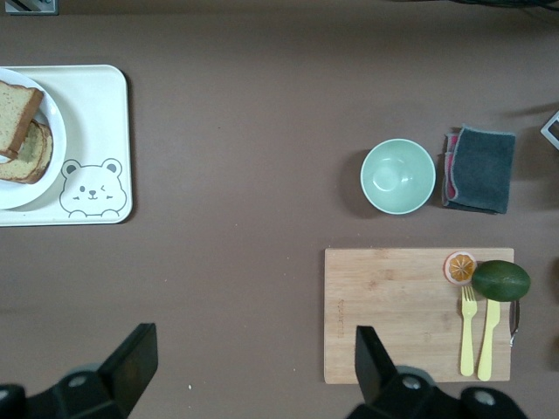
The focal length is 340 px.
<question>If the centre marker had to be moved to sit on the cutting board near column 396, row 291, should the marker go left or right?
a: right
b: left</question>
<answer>a</answer>
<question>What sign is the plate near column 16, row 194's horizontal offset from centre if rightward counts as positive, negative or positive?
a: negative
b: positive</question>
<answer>a</answer>
